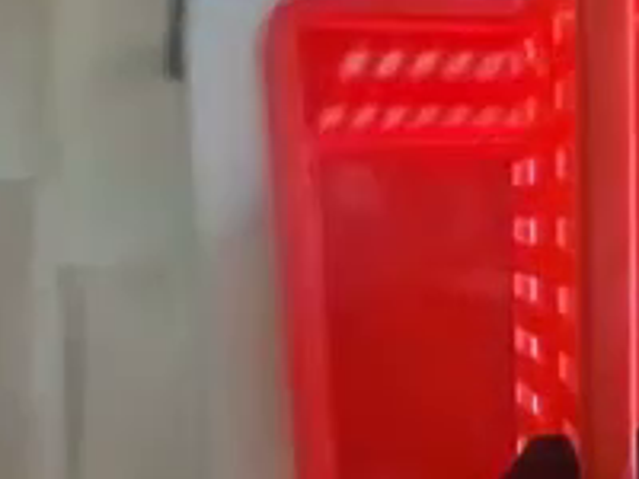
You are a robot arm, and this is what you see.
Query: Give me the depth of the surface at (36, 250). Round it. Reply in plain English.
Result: Around 28 cm.
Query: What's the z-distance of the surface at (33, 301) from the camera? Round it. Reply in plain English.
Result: That's 28 cm.
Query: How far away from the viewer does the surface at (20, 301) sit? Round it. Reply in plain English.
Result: I'd say 28 cm.
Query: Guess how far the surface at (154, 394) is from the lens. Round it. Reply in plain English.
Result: 28 cm, roughly.
